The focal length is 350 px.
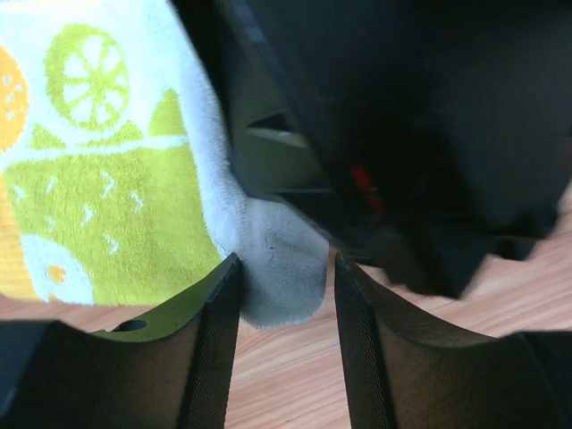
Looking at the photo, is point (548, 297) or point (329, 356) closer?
point (548, 297)

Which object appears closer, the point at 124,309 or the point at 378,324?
the point at 378,324

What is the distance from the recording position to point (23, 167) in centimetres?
13.9

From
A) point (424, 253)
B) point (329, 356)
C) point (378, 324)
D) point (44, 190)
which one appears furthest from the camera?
point (329, 356)

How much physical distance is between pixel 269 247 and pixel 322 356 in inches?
2.86

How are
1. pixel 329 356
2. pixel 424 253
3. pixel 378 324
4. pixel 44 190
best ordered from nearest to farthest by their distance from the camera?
pixel 424 253 < pixel 378 324 < pixel 44 190 < pixel 329 356

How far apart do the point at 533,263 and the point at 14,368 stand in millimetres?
162

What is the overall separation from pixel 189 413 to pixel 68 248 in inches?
4.21

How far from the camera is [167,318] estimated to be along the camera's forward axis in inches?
3.18

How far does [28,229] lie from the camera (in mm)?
146

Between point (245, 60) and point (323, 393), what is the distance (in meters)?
0.161

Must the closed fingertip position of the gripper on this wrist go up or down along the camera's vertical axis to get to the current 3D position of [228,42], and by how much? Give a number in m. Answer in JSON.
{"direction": "up", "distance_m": 0.055}

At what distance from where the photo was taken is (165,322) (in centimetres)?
7.8

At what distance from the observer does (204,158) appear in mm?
124

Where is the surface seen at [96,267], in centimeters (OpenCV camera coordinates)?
(-8.4, 2.2, 14.8)

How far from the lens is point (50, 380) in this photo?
1.41 inches

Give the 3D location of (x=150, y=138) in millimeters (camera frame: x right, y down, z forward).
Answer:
(-55, -30, 134)

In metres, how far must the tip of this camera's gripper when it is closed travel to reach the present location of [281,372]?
0.062

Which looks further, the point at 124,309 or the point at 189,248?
the point at 124,309

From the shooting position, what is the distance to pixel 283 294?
13.2cm

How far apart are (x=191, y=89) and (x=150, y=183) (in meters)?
0.043

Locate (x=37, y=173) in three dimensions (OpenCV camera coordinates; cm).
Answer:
(-10.3, -1.7, 13.9)

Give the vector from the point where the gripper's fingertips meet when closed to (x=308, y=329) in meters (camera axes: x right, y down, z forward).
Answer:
(0.009, 0.032, 0.014)

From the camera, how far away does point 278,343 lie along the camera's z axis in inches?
6.63

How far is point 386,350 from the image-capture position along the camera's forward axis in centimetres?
7.2

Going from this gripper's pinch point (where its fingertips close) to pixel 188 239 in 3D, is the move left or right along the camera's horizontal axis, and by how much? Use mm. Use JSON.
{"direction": "left", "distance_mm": 42}

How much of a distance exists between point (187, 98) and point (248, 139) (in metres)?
0.044
